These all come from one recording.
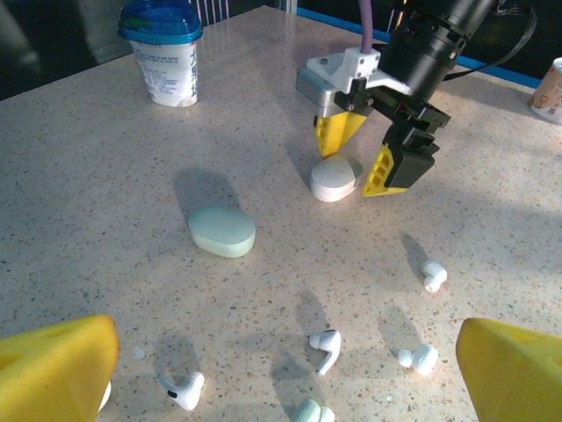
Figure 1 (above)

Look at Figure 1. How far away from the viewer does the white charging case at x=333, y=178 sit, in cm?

~33.7 centimetres

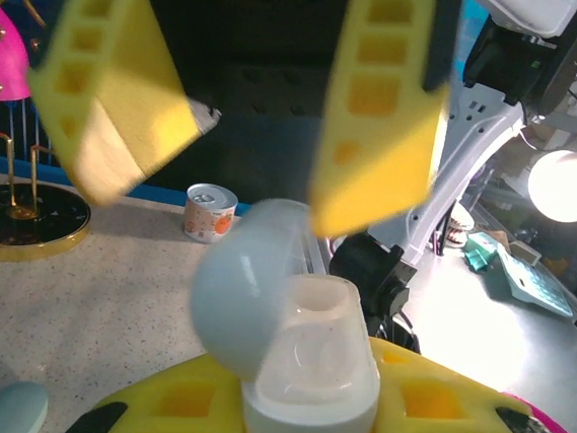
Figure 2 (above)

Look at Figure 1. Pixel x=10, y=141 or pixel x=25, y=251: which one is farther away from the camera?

pixel x=10, y=141

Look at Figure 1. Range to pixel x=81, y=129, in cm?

~41.8 centimetres

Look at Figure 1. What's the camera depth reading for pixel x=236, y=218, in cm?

~29.7 centimetres

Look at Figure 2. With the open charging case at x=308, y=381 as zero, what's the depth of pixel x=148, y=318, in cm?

~38.8 centimetres

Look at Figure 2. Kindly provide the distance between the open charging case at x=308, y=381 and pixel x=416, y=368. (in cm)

~2.5 centimetres

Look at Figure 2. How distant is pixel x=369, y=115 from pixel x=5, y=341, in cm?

~43.6 centimetres

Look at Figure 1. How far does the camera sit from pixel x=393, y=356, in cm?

~24.7 centimetres

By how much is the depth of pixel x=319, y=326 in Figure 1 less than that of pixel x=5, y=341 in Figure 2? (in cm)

12.0 centimetres

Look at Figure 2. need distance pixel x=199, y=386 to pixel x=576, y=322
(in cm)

~83.3 centimetres

